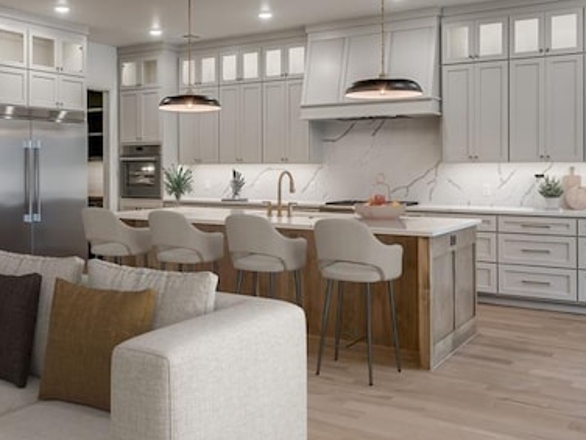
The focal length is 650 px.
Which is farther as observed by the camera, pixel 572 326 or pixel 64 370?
pixel 572 326

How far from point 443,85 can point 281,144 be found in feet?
6.24

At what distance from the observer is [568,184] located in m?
6.12

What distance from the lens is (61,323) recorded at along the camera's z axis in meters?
2.29

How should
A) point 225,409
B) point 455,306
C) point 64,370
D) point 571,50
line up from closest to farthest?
point 225,409 < point 64,370 < point 455,306 < point 571,50

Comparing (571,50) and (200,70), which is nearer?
(571,50)

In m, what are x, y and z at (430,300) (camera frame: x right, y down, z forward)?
(0.84, 0.49, 4.15)

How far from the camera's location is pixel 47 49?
655 cm

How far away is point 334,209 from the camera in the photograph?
630 cm

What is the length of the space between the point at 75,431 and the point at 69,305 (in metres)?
0.45

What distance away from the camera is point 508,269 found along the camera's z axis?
5987mm

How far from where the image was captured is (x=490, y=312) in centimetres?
581

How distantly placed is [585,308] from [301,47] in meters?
3.81

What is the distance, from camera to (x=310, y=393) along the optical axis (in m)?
3.72

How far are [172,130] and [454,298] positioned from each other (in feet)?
14.8

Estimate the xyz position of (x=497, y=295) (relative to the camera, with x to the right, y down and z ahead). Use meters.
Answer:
(1.83, 0.67, 6.13)

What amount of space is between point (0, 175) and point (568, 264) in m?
5.18

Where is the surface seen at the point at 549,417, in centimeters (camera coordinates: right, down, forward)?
(127, 98, 347)

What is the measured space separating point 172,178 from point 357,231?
14.4 feet

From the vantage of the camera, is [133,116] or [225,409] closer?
[225,409]

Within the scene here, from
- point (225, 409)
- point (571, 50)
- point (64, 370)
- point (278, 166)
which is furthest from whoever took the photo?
point (278, 166)

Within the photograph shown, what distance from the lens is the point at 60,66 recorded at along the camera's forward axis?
6605 mm

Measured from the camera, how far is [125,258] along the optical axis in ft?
18.0
